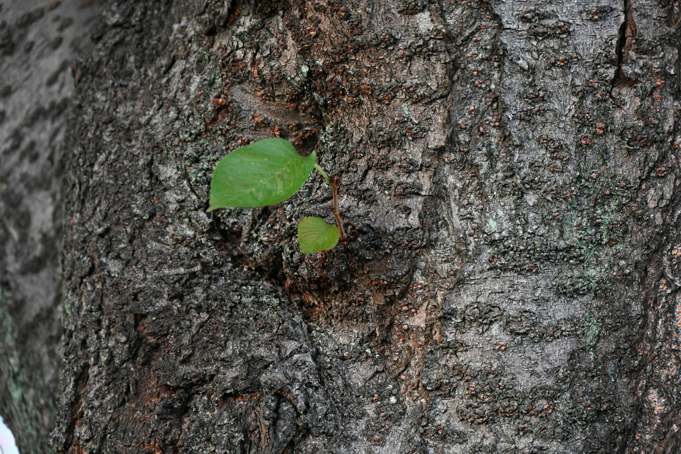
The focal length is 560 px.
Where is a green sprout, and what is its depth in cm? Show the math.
Pixel: (274, 186)
Edge pixels: (224, 157), (344, 231)
Apparent span = √((344 − 224)² + (231 − 157)²) = 141 px
True span ≈ 7.0 cm
Distance = focal length × true span ÷ apparent span = 560 × 7.0 ÷ 141 = 27.8 cm
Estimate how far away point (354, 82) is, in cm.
33.8
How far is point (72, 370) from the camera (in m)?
0.39
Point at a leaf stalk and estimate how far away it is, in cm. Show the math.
Pixel: (335, 207)
Edge pixels: (315, 164), (342, 239)
Apparent span = √((342 − 315)² + (239 − 164)²) = 80 px
True span ≈ 4.5 cm
Distance = focal length × true span ÷ apparent span = 560 × 4.5 ÷ 80 = 31.5 cm
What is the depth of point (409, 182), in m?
0.34
